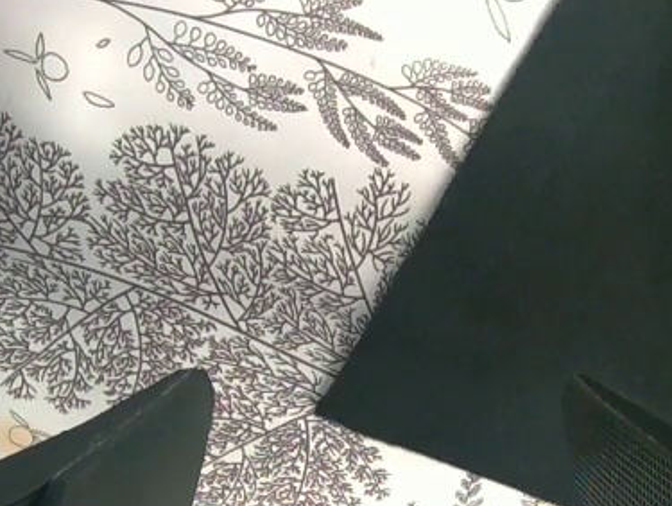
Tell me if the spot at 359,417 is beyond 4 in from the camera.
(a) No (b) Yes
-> b
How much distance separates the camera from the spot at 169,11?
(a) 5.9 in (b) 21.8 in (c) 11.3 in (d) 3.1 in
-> a
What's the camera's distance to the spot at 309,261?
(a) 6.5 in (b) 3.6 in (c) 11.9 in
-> a
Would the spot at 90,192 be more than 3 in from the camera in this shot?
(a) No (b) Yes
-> b
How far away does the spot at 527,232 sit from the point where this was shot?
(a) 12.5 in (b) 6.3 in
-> b
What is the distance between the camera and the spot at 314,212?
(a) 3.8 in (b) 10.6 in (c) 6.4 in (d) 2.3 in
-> c
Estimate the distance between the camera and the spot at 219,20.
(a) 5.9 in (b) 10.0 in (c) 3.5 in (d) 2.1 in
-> a
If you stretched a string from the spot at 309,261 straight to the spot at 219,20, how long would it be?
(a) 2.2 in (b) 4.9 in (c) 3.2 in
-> a
